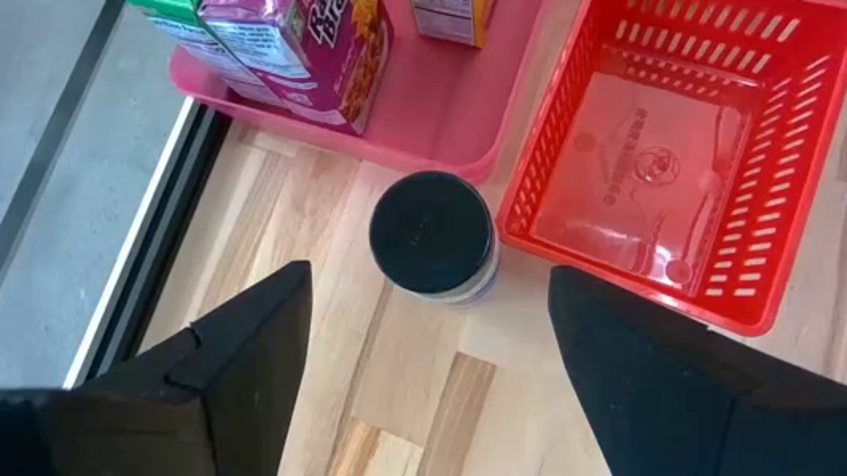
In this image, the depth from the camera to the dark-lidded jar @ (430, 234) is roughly 182 millimetres.
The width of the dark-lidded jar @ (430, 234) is 44 millimetres.
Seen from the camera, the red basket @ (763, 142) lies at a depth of 253 millimetres.
